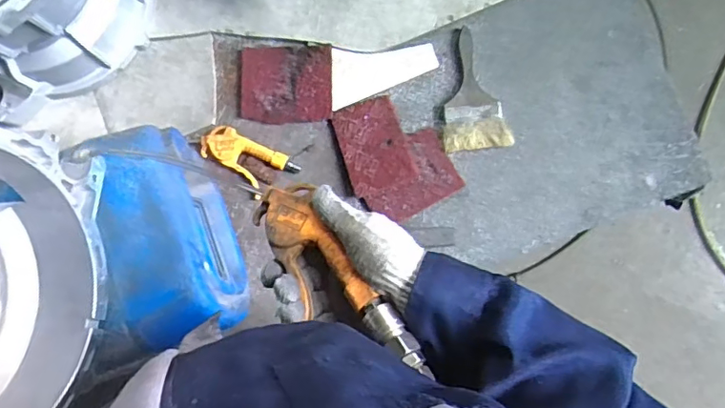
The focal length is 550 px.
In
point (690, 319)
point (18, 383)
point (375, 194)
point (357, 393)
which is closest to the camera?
point (357, 393)

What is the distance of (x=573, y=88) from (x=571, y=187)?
0.167 meters

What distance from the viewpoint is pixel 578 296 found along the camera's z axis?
1.353 meters

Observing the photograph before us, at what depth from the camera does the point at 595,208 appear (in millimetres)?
890

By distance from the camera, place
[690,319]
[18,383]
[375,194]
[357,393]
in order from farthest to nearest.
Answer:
[690,319], [375,194], [18,383], [357,393]

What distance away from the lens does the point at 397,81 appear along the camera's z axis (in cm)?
89.8

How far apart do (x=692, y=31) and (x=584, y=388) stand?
1.527 m

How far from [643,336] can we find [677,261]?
215mm

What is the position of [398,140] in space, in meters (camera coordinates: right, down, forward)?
(0.058, -0.103, 0.885)

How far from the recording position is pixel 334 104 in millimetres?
897

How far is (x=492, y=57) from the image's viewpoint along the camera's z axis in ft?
3.015

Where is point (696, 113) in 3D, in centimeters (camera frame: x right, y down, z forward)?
(89.1, -24.0, 145.4)

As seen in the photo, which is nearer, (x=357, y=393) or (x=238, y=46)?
(x=357, y=393)

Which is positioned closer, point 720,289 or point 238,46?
point 238,46

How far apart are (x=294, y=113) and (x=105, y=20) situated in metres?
0.319

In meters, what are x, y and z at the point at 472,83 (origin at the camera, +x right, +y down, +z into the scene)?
(0.180, -0.198, 0.893)

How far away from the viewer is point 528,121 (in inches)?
35.68

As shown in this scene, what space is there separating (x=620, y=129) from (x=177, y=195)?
0.708 metres

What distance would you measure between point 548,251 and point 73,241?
1069 mm

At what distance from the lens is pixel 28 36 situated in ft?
2.394

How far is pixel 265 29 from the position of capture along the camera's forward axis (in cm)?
91.3

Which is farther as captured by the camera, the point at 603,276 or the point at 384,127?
the point at 603,276

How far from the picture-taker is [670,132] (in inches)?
36.20
